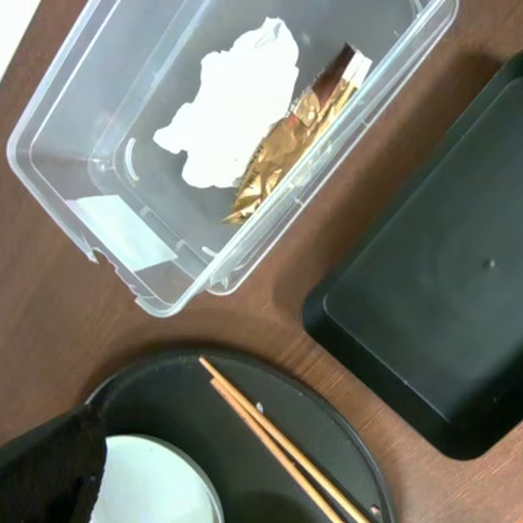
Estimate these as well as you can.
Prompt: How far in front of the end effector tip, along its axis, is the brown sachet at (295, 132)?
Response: 0.309 m

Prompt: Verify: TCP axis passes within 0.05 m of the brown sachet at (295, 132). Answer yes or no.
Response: yes

